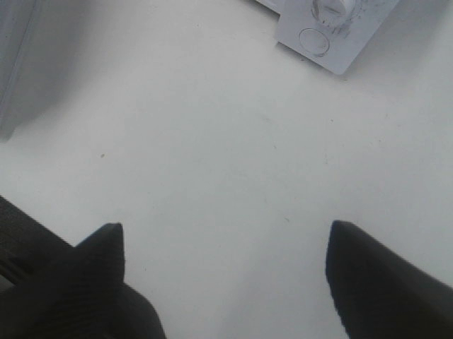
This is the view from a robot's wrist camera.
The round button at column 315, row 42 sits 39.0 centimeters from the camera.
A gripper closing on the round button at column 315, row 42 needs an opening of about 3.6 centimeters.
